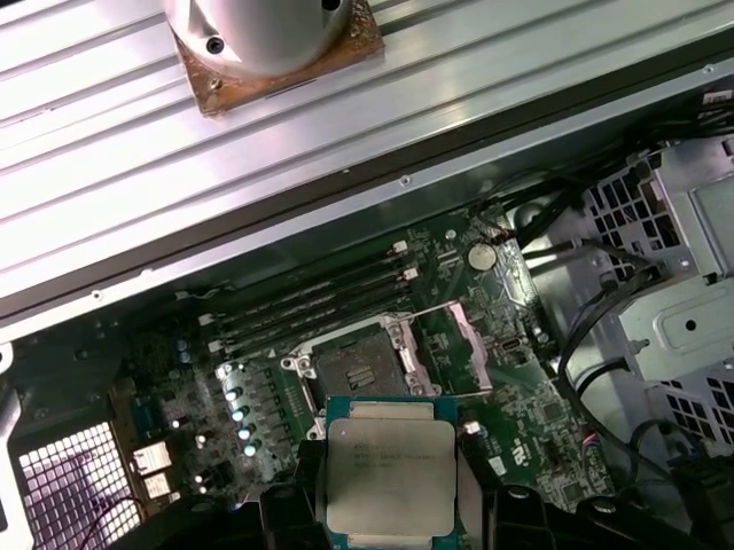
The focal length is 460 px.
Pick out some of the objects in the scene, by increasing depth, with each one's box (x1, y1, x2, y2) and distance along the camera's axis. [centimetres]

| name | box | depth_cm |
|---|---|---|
| green computer motherboard | [131, 207, 611, 510] | 28.2 |
| black cable | [523, 239, 650, 268] | 29.8 |
| black cable | [627, 419, 706, 486] | 30.7 |
| round metal device | [164, 0, 352, 78] | 32.2 |
| round metal device | [468, 243, 498, 272] | 33.2 |
| black cable | [577, 361, 628, 396] | 33.2 |

